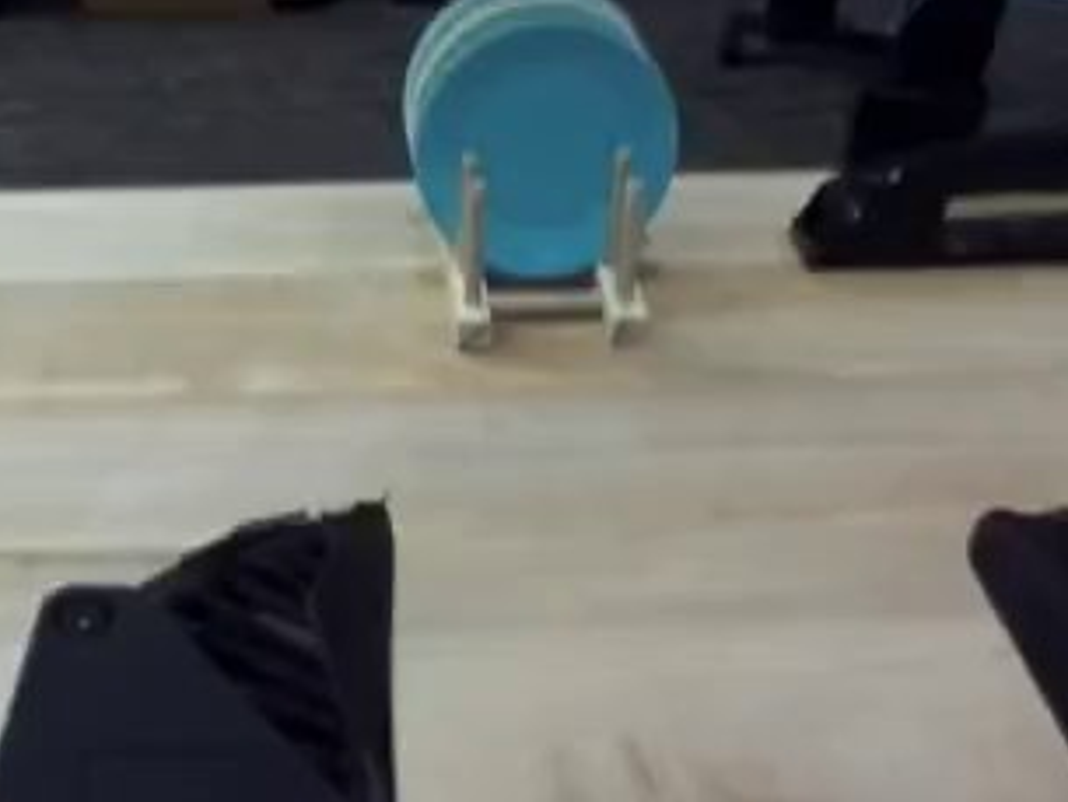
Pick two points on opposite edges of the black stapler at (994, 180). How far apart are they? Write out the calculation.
Actual span: about 6.0 cm
Opposite edges: (993, 134), (996, 264)
Span in pixels = sqrt((996 - 993)^2 + (264 - 134)^2) = 130 px
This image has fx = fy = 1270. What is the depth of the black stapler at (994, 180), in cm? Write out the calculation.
Depth = focal length * actual span / span in pixels = 1270 * 6.0 / 130 = 58.6 cm
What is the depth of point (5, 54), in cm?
302.0
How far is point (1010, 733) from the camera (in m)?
0.400
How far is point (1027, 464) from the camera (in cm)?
49.8
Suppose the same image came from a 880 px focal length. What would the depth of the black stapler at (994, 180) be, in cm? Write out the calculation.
Depth = focal length * actual span / span in pixels = 880 * 6.0 / 130 = 40.6 cm
